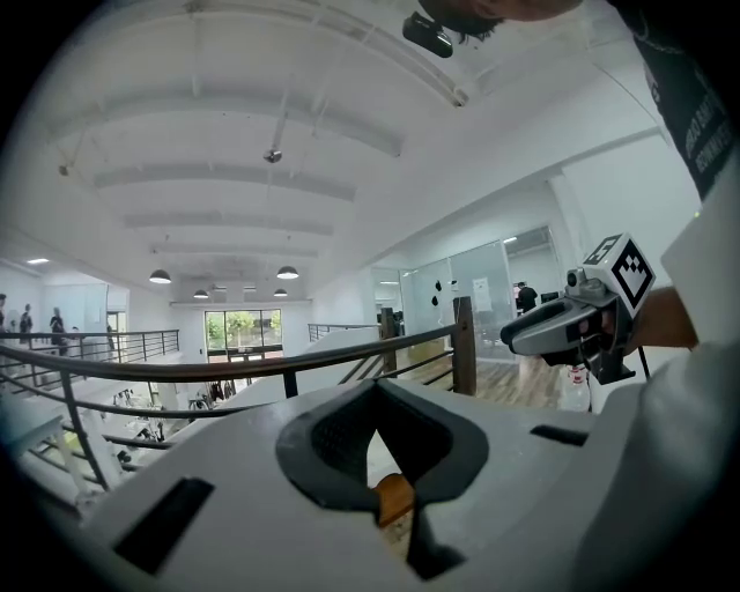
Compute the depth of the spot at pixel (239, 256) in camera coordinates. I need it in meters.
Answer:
5.05 m
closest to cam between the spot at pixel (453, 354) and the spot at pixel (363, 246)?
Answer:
the spot at pixel (453, 354)
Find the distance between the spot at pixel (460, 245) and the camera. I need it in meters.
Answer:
3.49 m
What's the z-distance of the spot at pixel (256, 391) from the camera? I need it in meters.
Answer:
1.78 m
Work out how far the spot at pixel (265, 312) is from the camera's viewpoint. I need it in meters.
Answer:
6.37 m
